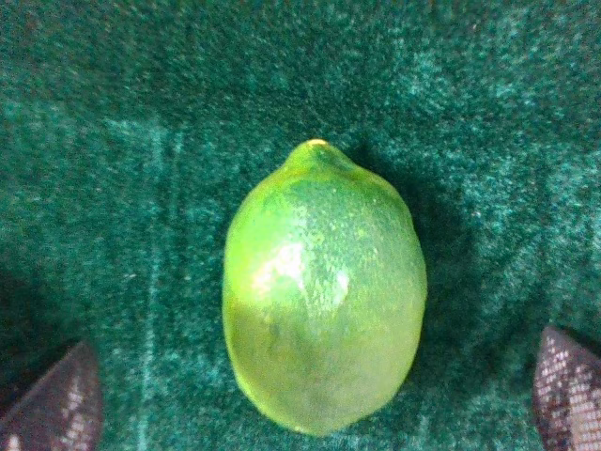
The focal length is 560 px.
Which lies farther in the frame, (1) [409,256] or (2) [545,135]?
(2) [545,135]

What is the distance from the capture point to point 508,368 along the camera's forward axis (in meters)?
0.214

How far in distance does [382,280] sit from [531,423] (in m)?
0.114

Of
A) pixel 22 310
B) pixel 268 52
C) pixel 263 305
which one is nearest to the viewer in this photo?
pixel 263 305

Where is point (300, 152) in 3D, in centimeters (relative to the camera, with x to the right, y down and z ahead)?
(0.1, -2.3, 16.8)

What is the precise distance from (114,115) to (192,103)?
0.028 meters

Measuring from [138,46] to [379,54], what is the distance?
3.23 inches

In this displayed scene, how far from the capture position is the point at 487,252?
20.5cm

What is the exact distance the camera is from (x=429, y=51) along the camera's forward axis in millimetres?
191

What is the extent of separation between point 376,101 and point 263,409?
0.108 meters

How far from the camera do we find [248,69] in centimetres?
19.5

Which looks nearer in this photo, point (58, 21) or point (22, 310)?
point (58, 21)

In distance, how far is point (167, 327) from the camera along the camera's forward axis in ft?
0.709

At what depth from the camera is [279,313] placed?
0.149 m

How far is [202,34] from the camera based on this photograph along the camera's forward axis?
19.3cm

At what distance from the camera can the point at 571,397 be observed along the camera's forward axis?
107mm

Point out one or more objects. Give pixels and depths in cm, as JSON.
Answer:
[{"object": "ball", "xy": [324, 290], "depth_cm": 14.6}]

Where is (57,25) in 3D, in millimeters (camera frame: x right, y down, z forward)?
(-82, -69, 194)
